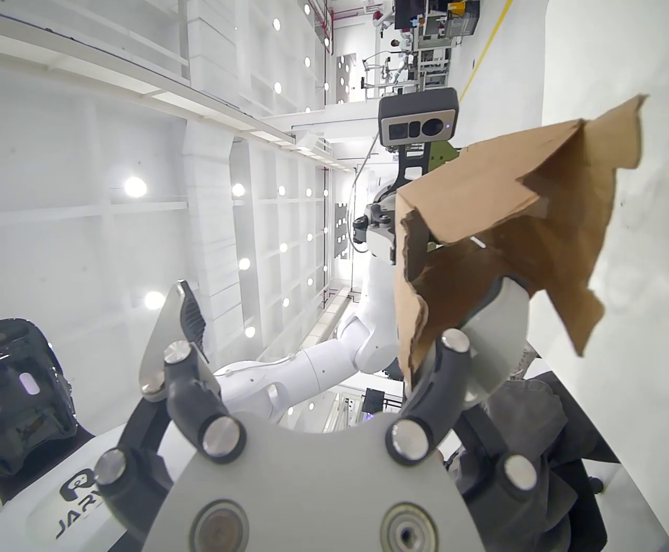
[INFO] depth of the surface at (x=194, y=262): 4.21 meters
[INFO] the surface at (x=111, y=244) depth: 3.18 meters
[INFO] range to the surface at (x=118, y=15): 2.84 meters
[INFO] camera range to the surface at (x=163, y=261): 3.77 meters
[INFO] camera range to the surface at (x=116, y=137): 3.18 meters
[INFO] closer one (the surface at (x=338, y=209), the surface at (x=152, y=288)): The surface at (x=152, y=288)
